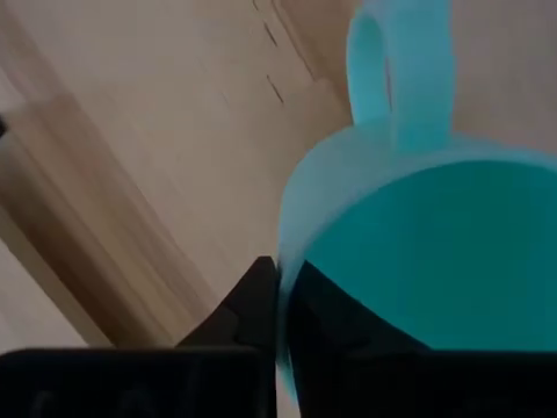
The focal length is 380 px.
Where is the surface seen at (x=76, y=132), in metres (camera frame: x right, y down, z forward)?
(-0.107, -0.040, 0.191)

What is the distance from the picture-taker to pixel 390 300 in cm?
13.2

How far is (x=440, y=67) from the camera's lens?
0.07 m

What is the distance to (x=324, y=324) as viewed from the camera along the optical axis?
0.07 meters

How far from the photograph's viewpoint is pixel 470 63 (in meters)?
0.15

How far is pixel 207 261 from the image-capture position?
8.10 inches

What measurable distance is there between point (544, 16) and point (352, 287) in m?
0.12

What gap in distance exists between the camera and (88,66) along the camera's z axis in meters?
0.18

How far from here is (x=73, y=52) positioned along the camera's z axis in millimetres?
175

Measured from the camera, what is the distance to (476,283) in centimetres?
12.7

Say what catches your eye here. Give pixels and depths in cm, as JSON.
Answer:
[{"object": "mug", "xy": [411, 267], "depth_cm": 13.2}, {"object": "handle", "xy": [400, 64], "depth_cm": 7.3}]

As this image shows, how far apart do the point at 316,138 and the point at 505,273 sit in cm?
8.8

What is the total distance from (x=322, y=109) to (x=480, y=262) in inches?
3.35

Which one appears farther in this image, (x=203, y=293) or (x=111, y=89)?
(x=203, y=293)

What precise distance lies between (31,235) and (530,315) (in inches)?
10.03

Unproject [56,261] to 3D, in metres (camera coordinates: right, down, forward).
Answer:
(-0.142, 0.034, 0.228)

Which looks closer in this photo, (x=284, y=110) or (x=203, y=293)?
(x=284, y=110)

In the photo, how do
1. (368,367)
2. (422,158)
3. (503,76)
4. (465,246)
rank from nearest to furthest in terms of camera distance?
(368,367), (422,158), (465,246), (503,76)
